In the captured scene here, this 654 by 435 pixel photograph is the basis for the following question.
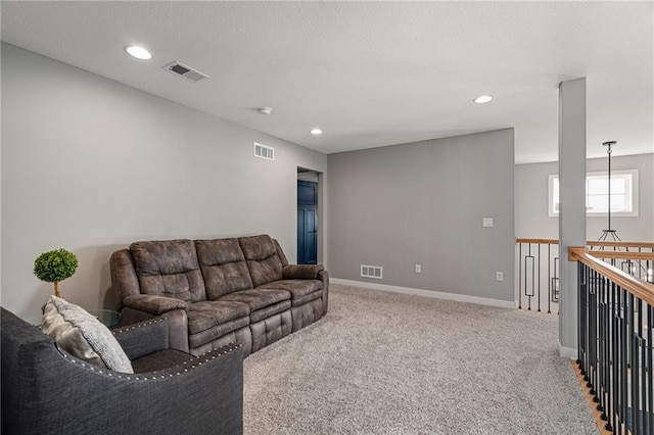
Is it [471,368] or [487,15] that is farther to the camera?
[471,368]

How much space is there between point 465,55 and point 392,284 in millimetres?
3740

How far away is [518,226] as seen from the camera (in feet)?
23.2

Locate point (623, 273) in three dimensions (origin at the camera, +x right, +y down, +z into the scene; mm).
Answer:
(1546, 290, 1631)

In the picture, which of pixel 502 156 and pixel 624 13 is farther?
pixel 502 156

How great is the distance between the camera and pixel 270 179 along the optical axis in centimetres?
465

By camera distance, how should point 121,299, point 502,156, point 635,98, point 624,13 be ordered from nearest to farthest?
point 624,13 → point 121,299 → point 635,98 → point 502,156

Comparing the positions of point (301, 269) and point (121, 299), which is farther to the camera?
point (301, 269)

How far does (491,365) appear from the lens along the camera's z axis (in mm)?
2619

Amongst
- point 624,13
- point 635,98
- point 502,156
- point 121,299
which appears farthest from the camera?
point 502,156

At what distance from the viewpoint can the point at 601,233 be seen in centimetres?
623

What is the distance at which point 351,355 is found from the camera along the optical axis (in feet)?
9.13

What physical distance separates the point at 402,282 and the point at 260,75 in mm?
3838

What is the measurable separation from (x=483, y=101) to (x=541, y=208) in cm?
478

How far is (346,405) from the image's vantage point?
205cm

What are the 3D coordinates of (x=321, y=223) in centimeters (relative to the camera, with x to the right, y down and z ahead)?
(-11, 11, 596)

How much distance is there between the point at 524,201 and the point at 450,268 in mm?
3615

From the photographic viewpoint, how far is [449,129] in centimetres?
436

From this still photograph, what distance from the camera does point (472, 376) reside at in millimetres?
2426

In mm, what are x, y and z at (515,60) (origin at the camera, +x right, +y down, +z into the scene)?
(1474, -1226, 2447)

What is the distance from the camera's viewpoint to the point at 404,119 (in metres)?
3.97

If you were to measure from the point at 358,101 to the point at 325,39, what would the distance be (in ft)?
4.06

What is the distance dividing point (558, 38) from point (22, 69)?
3.84 m
